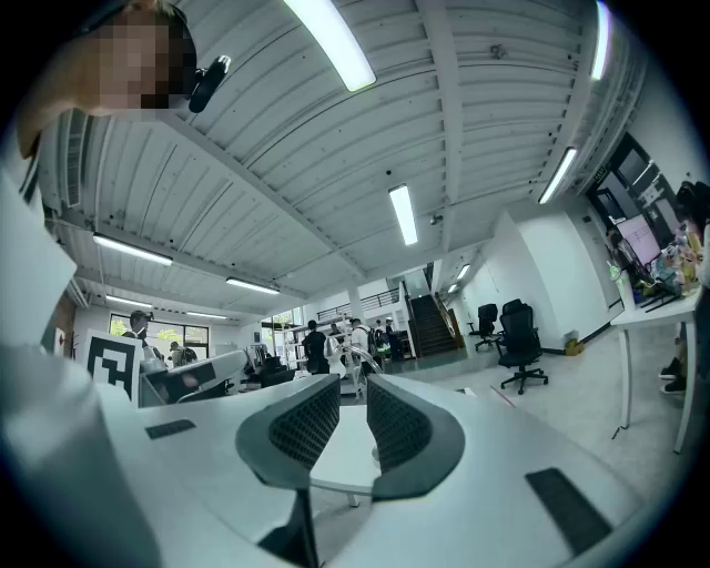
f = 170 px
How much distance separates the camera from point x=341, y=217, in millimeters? 2534 mm
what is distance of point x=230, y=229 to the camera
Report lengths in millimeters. 2143 mm
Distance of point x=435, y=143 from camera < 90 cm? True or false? false
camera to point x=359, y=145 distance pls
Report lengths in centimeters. 149.5 cm
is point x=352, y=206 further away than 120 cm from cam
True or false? true
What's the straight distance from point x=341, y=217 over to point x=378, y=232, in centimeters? 81.3 cm
